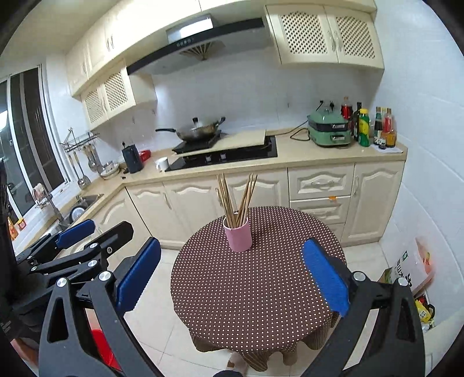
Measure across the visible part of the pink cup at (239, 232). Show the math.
Real size ~ 7.6 cm
Edge pixels: (226, 235), (250, 231)
Size in the image = sqrt((250 - 226)**2 + (235 - 231)**2) = 24 px
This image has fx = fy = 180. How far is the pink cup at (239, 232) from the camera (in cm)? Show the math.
Distance from the camera = focal length * real size / size in the image = 180 * 7.6 / 24 = 57.0 cm
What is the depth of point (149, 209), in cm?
131.3
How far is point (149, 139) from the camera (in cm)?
163.7
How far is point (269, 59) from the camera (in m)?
1.07
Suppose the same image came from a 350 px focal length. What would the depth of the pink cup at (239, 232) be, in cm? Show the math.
Distance from the camera = focal length * real size / size in the image = 350 * 7.6 / 24 = 110.8 cm
